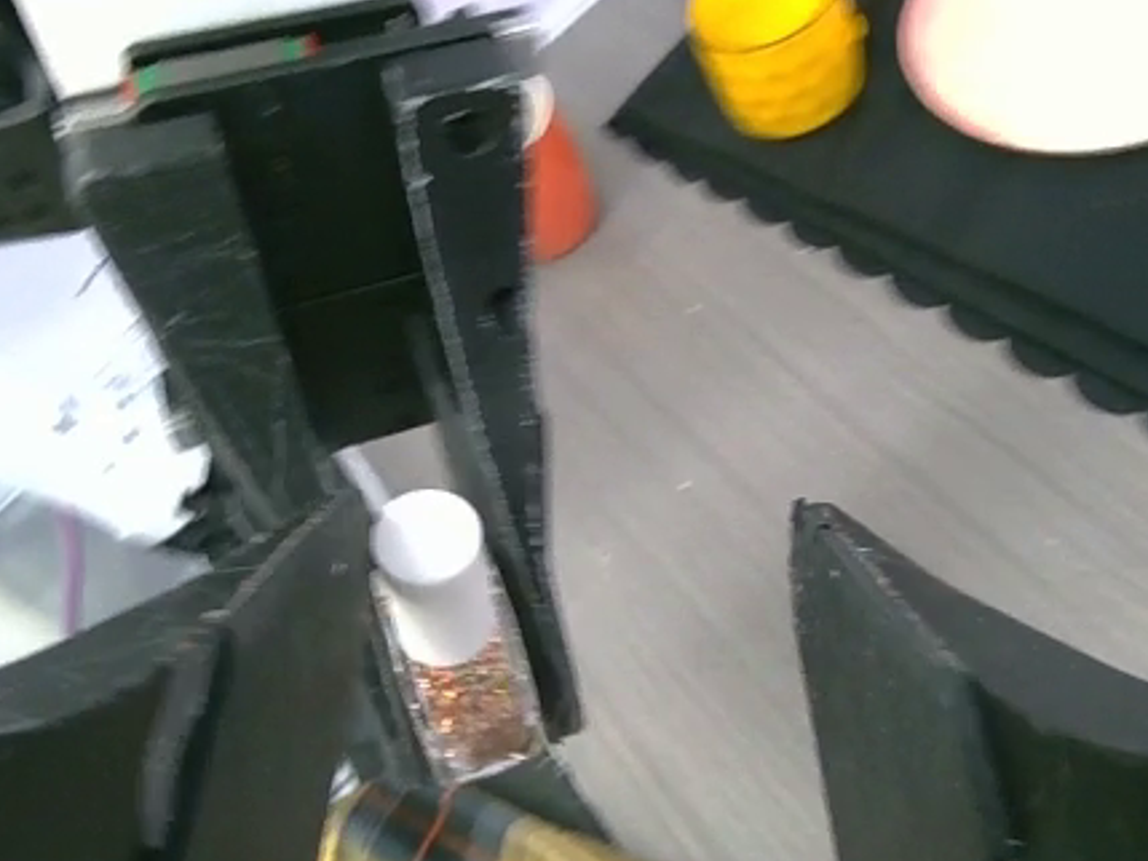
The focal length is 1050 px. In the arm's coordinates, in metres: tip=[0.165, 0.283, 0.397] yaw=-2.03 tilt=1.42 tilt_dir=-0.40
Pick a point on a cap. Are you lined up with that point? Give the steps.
Cap: pixel (432, 546)
Going straight down, the gripper lands at: (927, 849)
Error right in the picture ≈ -0.020 m
Error up in the picture ≈ -0.004 m
Picture right, in the arm's axes = (cos(yaw), sin(yaw)) = (cos(-2.03), sin(-2.03)) = (-0.443, -0.896)
Picture up, in the arm's axes = (-sin(yaw), cos(yaw)) = (0.896, -0.443)
Move = error right × picture right + error up × picture up = -0.020 × (-0.443, -0.896) + (-0.004) × (0.896, -0.443) = (0.005, 0.020) m
Target = tip + move = (0.165, 0.283) + (0.005, 0.020) = (0.170, 0.303) m
Length of the move = √(0.005² + 0.020²) = 0.021 m
Lined up (within 0.02 m)? 0.021 ≥ 0.02, so no
